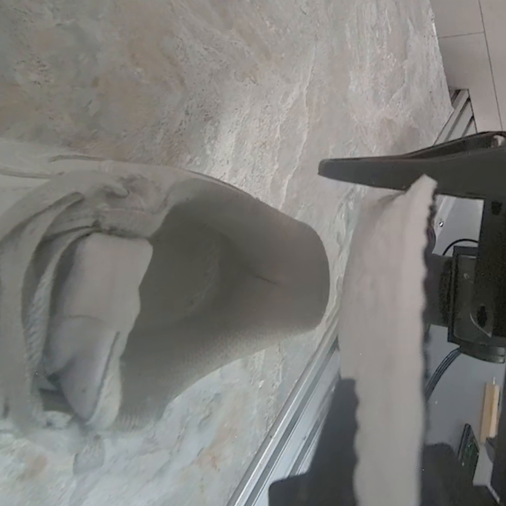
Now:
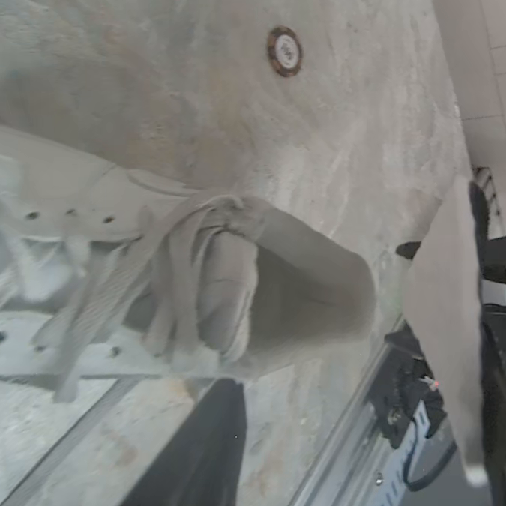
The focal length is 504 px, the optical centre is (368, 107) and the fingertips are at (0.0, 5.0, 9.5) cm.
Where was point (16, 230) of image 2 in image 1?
out of view
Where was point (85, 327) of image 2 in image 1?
out of view
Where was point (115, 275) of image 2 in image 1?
out of view
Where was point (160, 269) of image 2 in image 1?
out of view
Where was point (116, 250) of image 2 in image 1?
out of view
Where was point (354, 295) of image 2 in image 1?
[303, 274]
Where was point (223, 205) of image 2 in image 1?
[93, 194]
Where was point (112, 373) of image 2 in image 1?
out of view
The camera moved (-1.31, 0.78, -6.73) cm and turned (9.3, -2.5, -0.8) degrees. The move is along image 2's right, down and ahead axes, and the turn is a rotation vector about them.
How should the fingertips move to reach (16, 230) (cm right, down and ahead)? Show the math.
Same point in image 1: out of view, so can't triangulate
Depth ≈ 17.5 cm
Right of the camera ≈ -12.2 cm
Down from the camera ≈ 3.9 cm
From the fingertips = (right, down, depth) - fingertips = (-12.2, 3.9, 17.5) - (0.0, 5.0, 9.5) = (-12.2, -1.1, 8.0) cm
Between the fingers? no
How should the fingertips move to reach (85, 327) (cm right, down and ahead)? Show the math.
Same point in image 1: out of view, so can't triangulate
Depth ≈ 17.3 cm
Right of the camera ≈ -9.7 cm
Down from the camera ≈ 7.0 cm
From the fingertips = (right, down, depth) - fingertips = (-9.7, 7.0, 17.3) - (0.0, 5.0, 9.5) = (-9.7, 2.0, 7.8) cm
Between the fingers? no
